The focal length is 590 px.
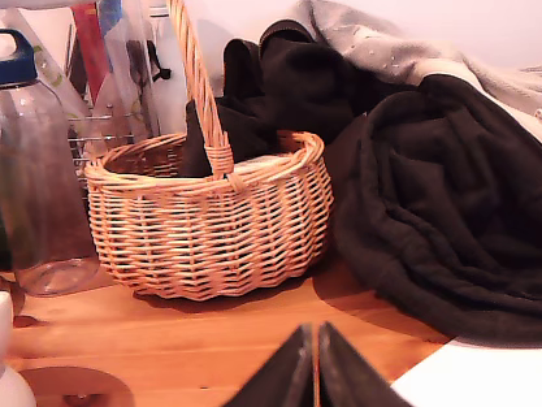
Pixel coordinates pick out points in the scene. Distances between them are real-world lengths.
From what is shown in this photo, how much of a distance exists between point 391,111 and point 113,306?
0.32 meters

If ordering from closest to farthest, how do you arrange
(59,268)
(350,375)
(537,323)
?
(350,375)
(537,323)
(59,268)

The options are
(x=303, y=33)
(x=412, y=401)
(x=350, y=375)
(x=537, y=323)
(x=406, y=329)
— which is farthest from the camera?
(x=303, y=33)

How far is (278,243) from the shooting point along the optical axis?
0.49 m

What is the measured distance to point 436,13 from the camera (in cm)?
70.0

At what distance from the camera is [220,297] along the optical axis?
1.737ft

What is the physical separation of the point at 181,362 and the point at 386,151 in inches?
9.18

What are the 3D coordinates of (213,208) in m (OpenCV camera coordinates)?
(-0.044, 0.004, 0.453)

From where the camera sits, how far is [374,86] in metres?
0.59

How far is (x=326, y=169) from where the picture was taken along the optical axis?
53.4cm

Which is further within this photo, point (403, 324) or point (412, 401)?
point (403, 324)

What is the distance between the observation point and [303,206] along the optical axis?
0.49 meters

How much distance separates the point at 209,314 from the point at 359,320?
131 mm

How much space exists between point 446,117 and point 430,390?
23.6 centimetres

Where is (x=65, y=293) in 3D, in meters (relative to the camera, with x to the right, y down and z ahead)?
(-0.188, 0.082, 0.547)

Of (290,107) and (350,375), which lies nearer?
(350,375)

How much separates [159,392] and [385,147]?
0.26 metres

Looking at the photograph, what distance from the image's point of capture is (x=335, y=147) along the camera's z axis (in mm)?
529

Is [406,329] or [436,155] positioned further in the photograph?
[436,155]

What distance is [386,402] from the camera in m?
0.09

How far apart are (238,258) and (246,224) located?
0.03 m

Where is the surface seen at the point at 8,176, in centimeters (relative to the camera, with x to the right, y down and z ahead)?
(-20.9, -2.2, 48.1)

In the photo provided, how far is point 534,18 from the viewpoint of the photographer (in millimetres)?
682
